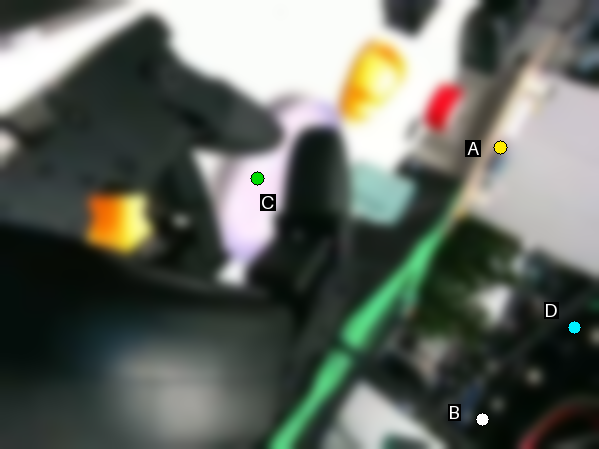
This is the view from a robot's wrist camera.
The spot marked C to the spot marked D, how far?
466 cm

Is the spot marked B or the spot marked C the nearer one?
The spot marked C

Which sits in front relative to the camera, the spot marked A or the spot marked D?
The spot marked A

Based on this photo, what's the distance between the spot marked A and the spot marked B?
357 cm

